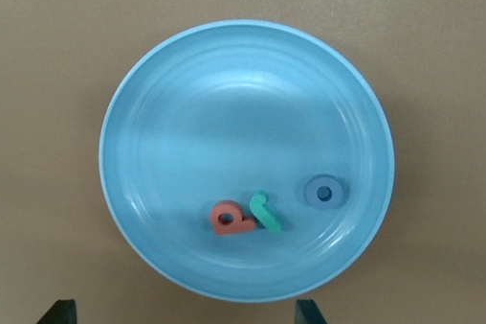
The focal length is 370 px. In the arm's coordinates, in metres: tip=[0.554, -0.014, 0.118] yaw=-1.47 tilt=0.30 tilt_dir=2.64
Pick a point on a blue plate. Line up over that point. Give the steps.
Blue plate: pixel (169, 105)
Where the gripper would land: (224, 198)
Error right in the picture ~ -0.039 m
Error up in the picture ~ 0.068 m
Picture right, in the arm's axes = (cos(yaw), sin(yaw)) = (cos(-1.47), sin(-1.47)) = (0.101, -0.995)
Picture up, in the arm's axes = (-sin(yaw), cos(yaw)) = (0.995, 0.101)
Move = error right * picture right + error up * picture up = -0.039 * (0.101, -0.995) + 0.068 * (0.995, 0.101) = (0.064, 0.046) m
New position = tip + move = (0.554, -0.014) + (0.064, 0.046) = (0.618, 0.032) m
Length of the move = sqrt(0.064**2 + 0.046**2) = 0.079 m
Already lined up (within 0.02 m)? 0.079 >= 0.02, so no
